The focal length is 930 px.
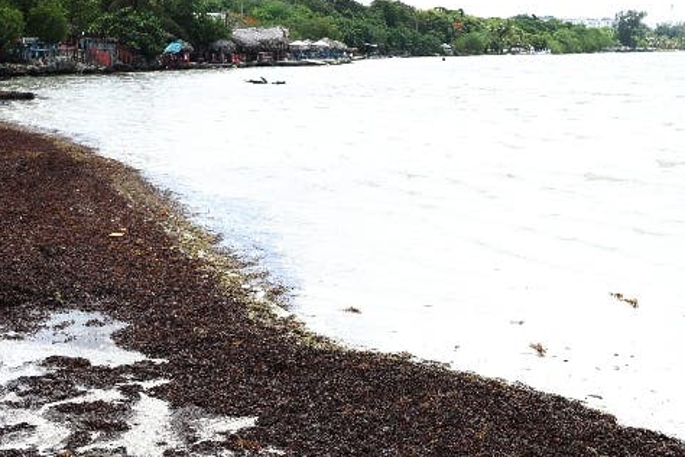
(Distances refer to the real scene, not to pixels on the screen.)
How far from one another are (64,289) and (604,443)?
539 centimetres

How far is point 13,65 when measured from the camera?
75034mm

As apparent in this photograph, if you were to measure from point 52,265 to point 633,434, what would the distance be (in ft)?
20.8

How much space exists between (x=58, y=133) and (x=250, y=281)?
19.8 metres

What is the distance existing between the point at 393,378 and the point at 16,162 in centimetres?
1427

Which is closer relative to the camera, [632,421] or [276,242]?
[632,421]

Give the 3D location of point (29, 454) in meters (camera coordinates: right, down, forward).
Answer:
(-1.80, 1.30, 5.15)

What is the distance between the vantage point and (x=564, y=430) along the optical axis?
6.00 meters

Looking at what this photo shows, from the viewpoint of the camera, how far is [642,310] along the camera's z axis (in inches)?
378

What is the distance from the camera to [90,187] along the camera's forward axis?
16298mm

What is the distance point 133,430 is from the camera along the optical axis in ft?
18.5

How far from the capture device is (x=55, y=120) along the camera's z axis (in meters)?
33.7

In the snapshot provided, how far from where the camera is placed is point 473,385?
6.79m

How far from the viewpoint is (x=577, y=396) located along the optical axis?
689 centimetres

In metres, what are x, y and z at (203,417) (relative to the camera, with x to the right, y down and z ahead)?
(-0.91, 1.22, 5.91)

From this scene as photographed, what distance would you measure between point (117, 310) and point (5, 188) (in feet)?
25.7

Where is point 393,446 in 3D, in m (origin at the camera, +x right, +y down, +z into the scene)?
(0.29, 1.29, 5.52)

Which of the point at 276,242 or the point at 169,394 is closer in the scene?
the point at 169,394

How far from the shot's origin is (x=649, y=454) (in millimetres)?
5694

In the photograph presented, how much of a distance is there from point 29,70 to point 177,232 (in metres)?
68.9
